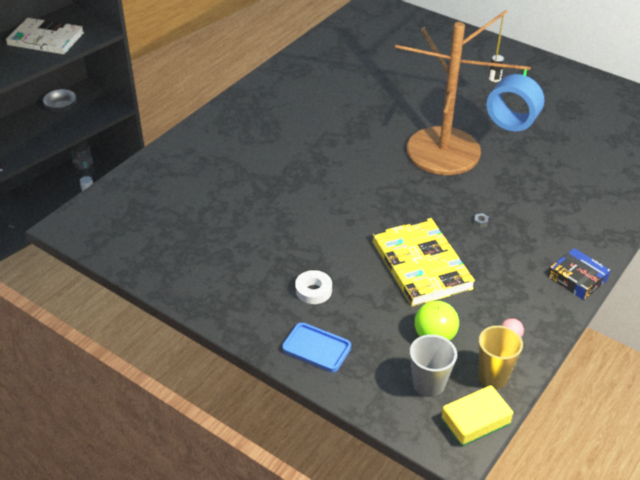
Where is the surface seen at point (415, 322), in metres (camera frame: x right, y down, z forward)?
(0.165, 0.142, 1.578)

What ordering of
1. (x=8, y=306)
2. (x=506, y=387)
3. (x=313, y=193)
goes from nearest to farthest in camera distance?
(x=8, y=306)
(x=506, y=387)
(x=313, y=193)

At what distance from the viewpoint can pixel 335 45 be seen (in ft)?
7.543

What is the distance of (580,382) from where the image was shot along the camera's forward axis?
259.5 centimetres

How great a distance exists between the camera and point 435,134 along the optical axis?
2.009m

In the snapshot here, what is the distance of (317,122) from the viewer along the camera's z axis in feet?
6.765

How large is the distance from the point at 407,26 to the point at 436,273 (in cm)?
91.8

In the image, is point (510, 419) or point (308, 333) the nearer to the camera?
point (510, 419)

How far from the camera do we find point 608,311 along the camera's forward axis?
2.661m

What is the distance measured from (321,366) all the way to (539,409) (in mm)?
1178

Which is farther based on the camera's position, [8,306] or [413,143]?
[413,143]

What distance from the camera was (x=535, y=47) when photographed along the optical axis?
2299 mm

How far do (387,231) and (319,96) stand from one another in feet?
1.653

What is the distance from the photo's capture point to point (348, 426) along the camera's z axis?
1478 millimetres

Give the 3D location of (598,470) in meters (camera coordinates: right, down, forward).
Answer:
(0.727, 0.602, 2.387)

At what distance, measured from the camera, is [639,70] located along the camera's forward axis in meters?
2.169

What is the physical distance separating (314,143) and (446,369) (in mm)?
727
